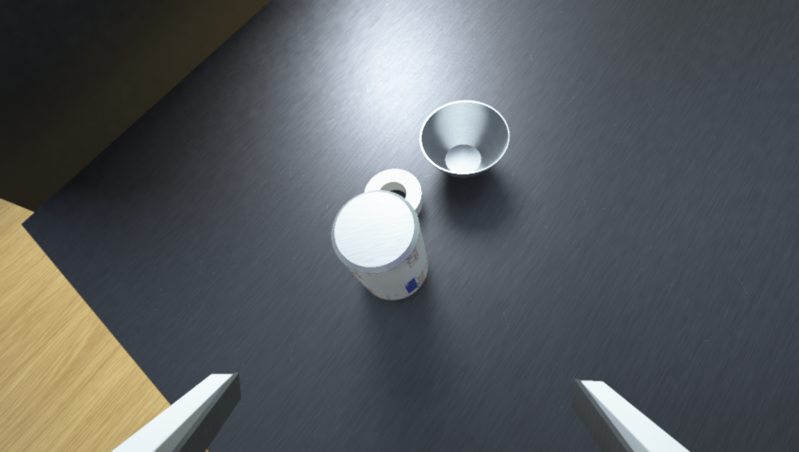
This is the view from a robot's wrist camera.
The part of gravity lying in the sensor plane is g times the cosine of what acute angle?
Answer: 66°
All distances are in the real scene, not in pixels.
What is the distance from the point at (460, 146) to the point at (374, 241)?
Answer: 20.4 cm
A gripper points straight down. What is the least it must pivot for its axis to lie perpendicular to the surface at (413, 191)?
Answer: 0°
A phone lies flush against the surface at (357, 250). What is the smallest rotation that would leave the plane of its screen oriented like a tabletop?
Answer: 0°
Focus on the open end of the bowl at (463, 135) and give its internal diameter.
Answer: 9.2 cm
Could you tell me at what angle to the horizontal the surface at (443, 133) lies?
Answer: 57°
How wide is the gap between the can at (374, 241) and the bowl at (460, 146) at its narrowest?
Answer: 6.7 cm
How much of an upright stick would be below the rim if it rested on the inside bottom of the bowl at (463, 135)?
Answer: 4.5 cm
